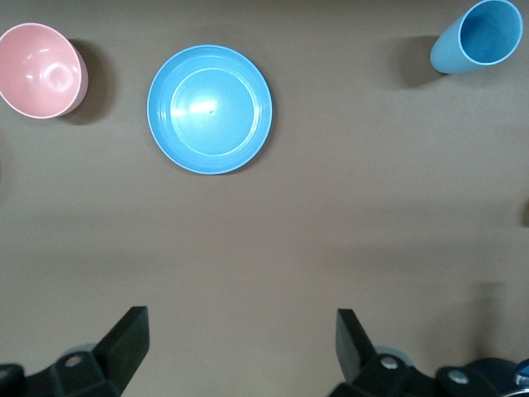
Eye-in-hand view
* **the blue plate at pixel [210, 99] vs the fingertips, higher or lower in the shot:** higher
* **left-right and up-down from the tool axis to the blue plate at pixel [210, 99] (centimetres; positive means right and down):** -7.7, -17.9
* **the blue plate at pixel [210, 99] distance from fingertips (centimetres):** 42.4
